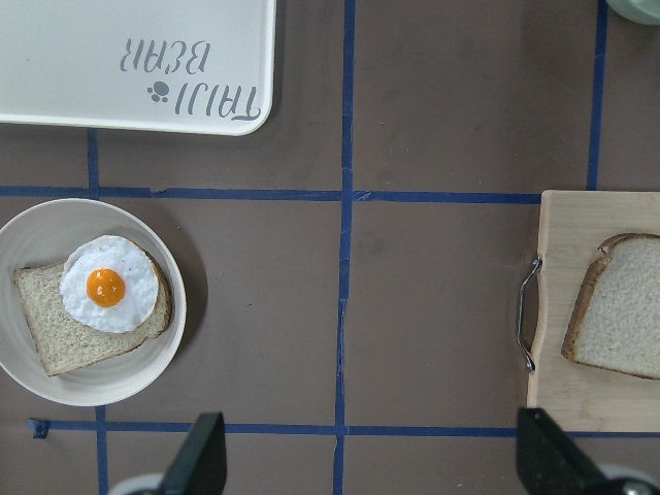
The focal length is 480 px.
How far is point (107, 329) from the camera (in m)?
0.45
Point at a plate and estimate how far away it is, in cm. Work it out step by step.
Location: (46, 232)
Endpoints: (92, 201), (92, 405)
Size in pixels = 405 - 201 = 204 px
Physical size ≈ 19.5 cm
Depth = focal length * physical size / size in pixels = 480 * 19.5 / 204 = 45.9 cm
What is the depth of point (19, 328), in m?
0.47
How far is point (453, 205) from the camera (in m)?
0.47
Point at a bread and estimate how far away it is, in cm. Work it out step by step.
Location: (613, 334)
Endpoints: (610, 237), (610, 369)
Size in pixels = 369 - 237 = 132 px
Physical size ≈ 12.8 cm
Depth = focal length * physical size / size in pixels = 480 * 12.8 / 132 = 46.5 cm
